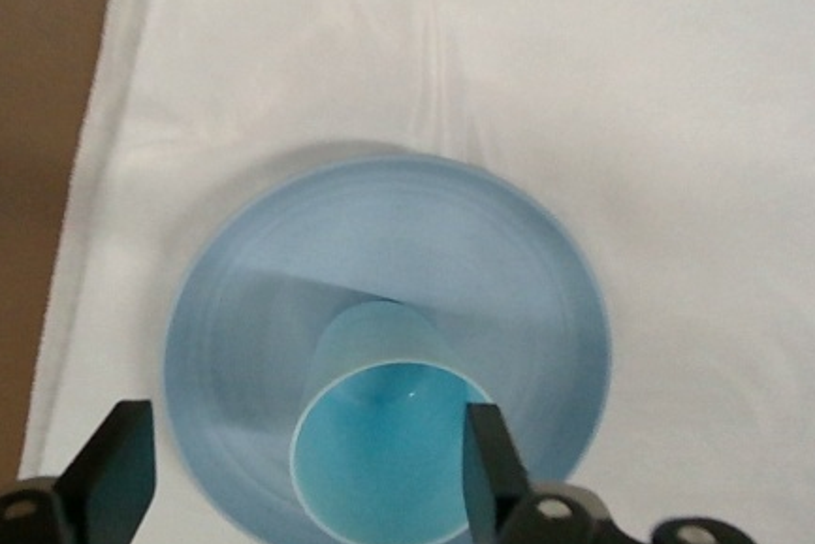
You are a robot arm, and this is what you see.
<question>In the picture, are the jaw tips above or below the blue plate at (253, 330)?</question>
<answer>below</answer>
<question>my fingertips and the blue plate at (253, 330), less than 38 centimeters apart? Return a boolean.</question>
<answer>true</answer>
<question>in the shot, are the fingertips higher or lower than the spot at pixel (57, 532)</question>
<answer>higher</answer>
